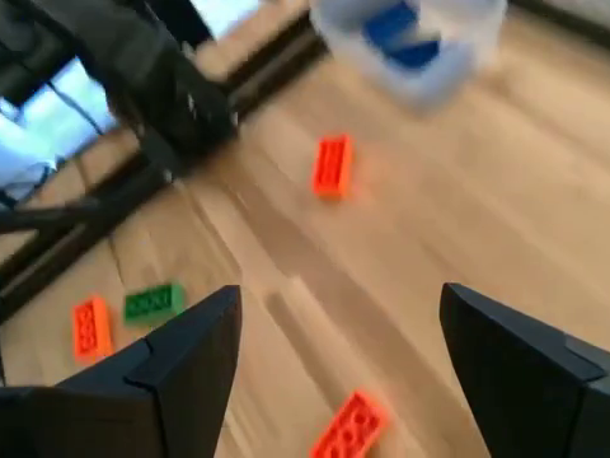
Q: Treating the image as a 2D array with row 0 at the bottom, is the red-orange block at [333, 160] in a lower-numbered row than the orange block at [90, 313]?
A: no
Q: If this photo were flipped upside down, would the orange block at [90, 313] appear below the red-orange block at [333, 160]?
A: no
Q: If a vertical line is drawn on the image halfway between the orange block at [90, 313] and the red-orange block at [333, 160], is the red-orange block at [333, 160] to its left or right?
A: right
